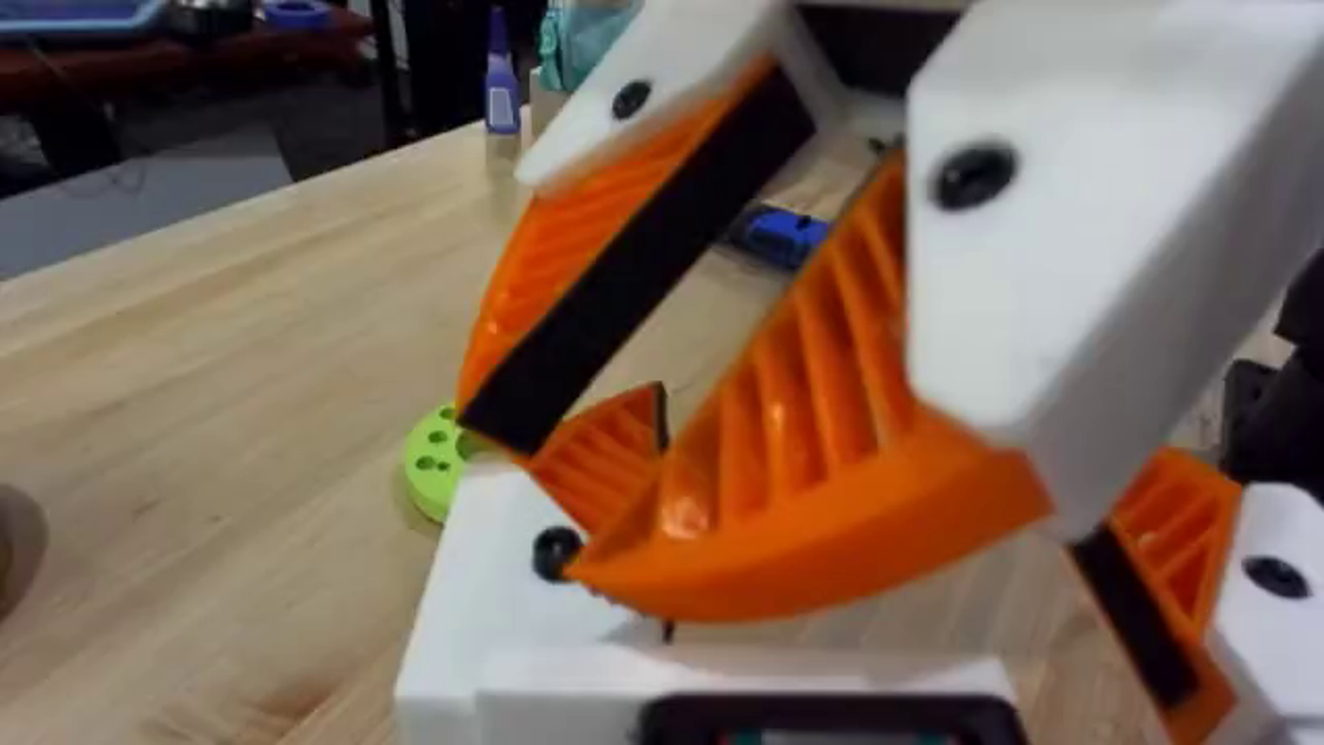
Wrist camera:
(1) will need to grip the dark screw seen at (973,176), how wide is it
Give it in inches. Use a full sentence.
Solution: A gripper closing on the dark screw seen at (973,176) needs an opening of about 0.4 in.
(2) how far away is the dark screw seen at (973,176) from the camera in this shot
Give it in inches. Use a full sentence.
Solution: The depth of the dark screw seen at (973,176) is 3.7 in.
